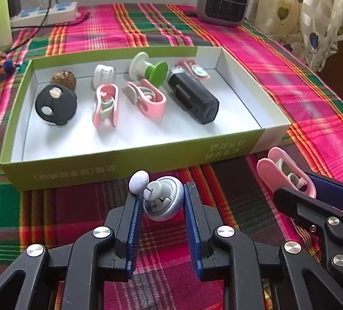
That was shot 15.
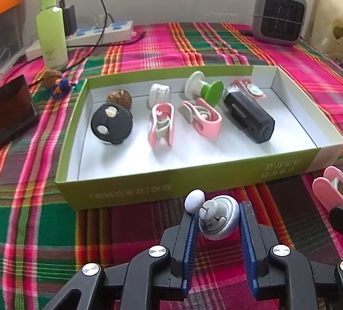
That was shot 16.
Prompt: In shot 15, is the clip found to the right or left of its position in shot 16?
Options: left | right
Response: left

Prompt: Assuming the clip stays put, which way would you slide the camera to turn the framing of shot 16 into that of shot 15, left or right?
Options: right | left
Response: right

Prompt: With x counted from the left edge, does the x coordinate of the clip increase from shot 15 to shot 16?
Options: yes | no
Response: yes

